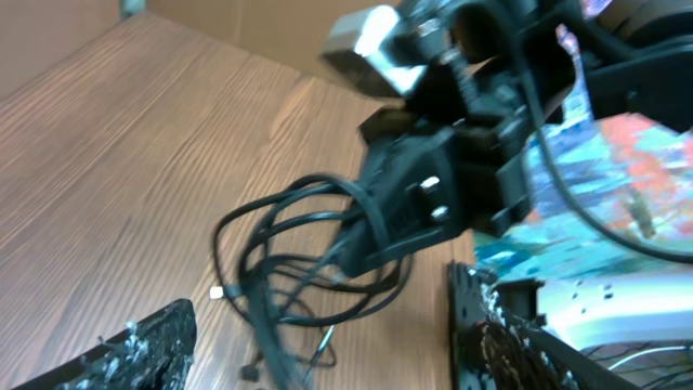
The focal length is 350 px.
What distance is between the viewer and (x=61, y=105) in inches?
21.66

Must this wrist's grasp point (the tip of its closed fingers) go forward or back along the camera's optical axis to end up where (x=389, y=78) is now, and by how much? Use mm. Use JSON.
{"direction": "forward", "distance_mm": 79}

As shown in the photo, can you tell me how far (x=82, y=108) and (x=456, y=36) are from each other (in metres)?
0.600

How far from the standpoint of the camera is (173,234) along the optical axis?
0.481 m

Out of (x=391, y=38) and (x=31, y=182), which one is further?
(x=31, y=182)

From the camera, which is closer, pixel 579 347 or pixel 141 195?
pixel 579 347

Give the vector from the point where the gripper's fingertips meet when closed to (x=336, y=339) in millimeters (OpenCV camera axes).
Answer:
(-14, 158, 371)

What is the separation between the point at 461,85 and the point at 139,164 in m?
0.514

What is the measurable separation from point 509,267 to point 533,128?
1213 millimetres

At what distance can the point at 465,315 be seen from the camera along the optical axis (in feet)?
1.720

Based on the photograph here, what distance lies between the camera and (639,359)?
4.111ft

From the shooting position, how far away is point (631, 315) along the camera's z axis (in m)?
0.319

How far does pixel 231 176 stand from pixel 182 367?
1.691 ft

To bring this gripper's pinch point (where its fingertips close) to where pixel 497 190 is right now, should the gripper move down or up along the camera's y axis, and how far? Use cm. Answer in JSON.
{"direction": "up", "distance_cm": 3.7}

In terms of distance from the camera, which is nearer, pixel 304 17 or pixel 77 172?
pixel 77 172

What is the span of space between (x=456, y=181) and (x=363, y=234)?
0.198ft

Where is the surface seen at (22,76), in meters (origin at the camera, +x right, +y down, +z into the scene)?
(-0.506, -0.185, 0.542)

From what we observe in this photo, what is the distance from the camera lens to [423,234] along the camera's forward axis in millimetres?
200

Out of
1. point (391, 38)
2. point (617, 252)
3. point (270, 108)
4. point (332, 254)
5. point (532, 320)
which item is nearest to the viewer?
point (391, 38)

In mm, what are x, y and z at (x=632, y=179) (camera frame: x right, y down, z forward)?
(740, -42, 903)

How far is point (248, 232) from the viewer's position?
1.711 feet

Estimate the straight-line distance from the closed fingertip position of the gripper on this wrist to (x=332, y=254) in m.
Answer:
0.090

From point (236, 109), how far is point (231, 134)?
0.072 metres

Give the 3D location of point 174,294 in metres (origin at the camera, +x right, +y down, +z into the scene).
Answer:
(-0.215, 0.123, 0.435)

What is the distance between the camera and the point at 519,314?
388 millimetres

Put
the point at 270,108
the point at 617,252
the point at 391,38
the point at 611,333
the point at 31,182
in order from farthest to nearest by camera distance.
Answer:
the point at 617,252
the point at 270,108
the point at 31,182
the point at 611,333
the point at 391,38

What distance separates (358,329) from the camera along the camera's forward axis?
48.4 cm
